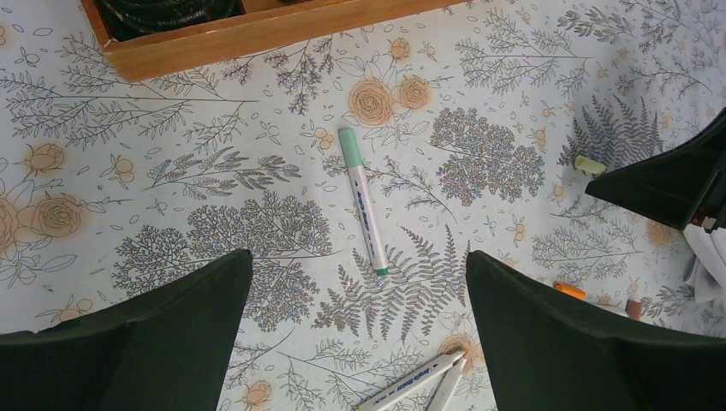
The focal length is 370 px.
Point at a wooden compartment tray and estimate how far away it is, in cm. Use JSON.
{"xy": [276, 23], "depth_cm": 24.8}
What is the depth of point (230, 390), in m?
0.274
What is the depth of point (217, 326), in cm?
11.4
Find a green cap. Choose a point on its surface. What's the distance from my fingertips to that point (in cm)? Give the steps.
Where the fingertips would meet: pixel (358, 257), depth ~ 14.9 cm
Green cap: pixel (346, 136), depth ~ 29.6 cm
Ahead = object depth - fingertip depth = 29.6 - 14.9 = 14.7 cm
Right of the fingertips ~ -1.2 cm
Down from the fingertips ~ -7.7 cm
Distance = sqrt(ahead**2 + right**2 + down**2) = sqrt(14.7**2 + (-1.2)**2 + (-7.7)**2) = 16.6 cm
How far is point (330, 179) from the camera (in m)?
0.299
